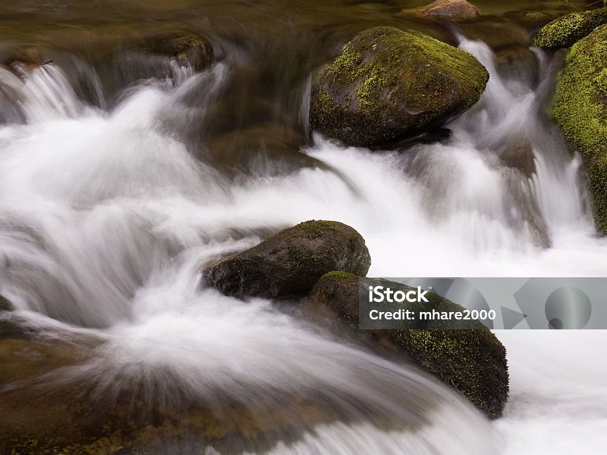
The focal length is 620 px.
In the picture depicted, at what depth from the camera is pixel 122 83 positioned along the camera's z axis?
6.89 metres

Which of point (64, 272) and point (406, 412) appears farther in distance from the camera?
point (64, 272)

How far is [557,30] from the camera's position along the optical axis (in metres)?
7.67

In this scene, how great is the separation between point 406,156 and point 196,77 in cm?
255

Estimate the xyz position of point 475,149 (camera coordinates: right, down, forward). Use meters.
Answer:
(1.87, -0.85, 6.78)

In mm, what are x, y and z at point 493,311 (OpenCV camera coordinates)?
(1509, 666, 4986)

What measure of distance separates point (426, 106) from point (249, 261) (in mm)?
2781

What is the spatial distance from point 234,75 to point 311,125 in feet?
3.69

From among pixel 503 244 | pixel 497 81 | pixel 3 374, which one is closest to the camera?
pixel 3 374

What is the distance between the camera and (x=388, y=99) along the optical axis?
20.7ft

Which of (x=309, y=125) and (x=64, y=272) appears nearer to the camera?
(x=64, y=272)

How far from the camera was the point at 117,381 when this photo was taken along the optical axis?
11.3ft

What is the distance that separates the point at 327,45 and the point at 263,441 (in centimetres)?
557

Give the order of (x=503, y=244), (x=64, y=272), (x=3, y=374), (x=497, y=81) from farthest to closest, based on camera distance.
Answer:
(x=497, y=81)
(x=503, y=244)
(x=64, y=272)
(x=3, y=374)

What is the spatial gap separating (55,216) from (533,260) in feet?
14.2

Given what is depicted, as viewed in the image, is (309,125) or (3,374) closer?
(3,374)

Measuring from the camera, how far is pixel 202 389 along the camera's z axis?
3490mm

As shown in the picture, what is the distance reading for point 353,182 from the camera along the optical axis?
634 centimetres

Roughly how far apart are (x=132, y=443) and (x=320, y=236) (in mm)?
1994

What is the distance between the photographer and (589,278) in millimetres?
5634

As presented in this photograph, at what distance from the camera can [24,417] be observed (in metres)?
3.04

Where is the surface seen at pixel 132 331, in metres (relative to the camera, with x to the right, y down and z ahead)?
(-1.17, 0.72, 4.25)

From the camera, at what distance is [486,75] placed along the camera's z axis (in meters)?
6.75
